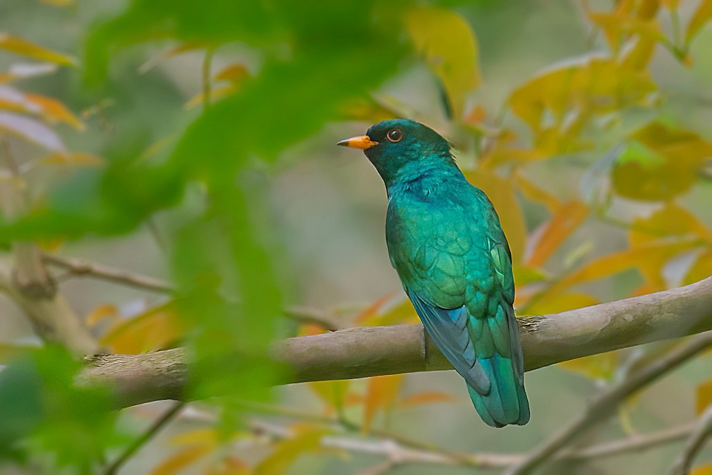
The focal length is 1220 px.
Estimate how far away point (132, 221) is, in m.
0.288
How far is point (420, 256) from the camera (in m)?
0.577
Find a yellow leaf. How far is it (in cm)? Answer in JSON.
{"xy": [620, 262], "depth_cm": 63.1}
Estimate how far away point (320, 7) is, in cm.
28.5
